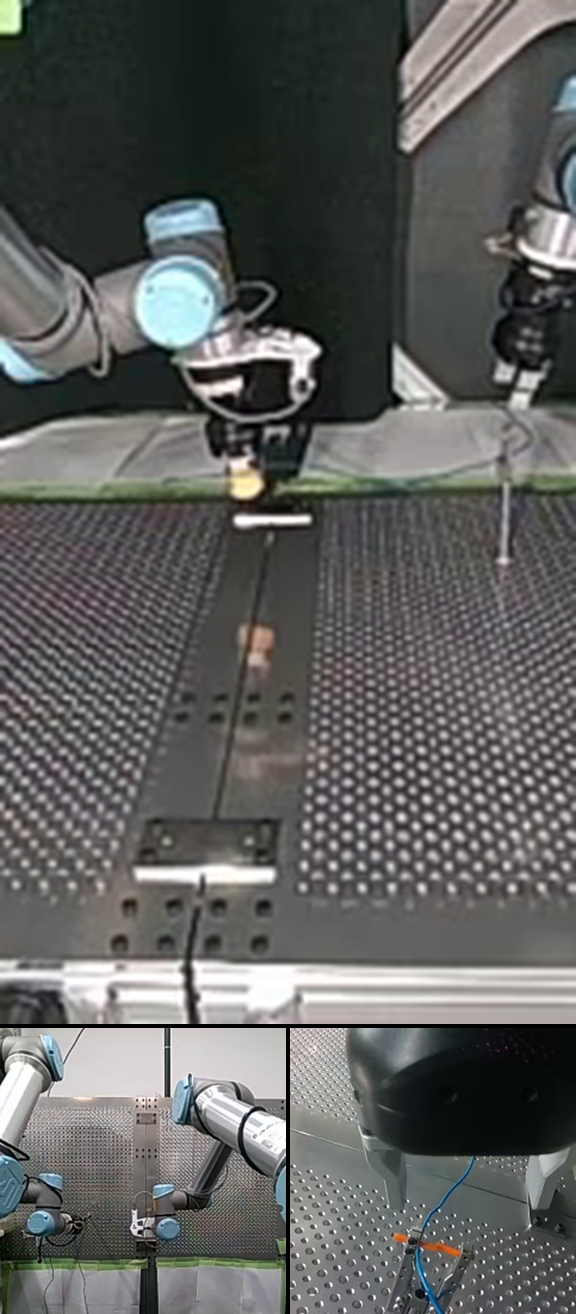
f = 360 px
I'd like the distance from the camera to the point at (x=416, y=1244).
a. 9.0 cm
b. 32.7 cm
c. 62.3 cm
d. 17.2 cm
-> d
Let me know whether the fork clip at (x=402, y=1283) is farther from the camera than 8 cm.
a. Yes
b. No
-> a
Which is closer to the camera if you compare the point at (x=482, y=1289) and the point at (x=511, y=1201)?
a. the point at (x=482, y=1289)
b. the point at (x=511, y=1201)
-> a
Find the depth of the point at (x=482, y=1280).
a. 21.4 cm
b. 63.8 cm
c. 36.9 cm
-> c
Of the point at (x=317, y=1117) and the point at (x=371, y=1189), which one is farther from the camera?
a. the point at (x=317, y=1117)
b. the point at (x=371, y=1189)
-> a
